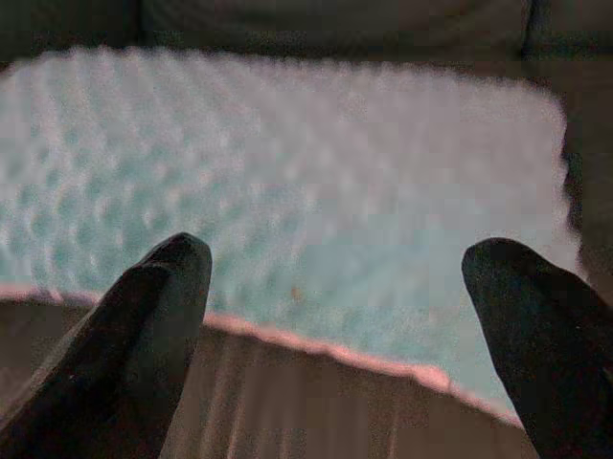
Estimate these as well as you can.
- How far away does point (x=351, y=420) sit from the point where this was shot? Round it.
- 8in
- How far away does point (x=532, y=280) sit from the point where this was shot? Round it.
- 3in
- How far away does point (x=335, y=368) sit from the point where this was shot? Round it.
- 8in
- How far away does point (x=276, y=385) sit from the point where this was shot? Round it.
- 8in
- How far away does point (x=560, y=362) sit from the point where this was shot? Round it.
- 3in
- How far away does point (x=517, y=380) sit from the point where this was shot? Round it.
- 3in
